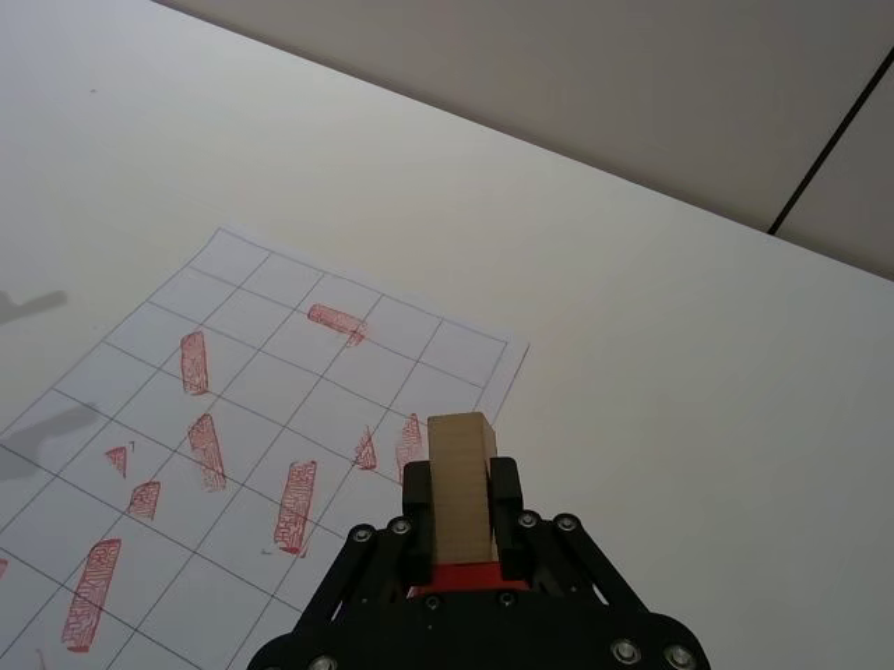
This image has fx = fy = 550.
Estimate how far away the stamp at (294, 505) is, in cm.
24.1
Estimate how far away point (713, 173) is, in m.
0.359
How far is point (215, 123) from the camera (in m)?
0.396
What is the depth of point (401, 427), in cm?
27.1
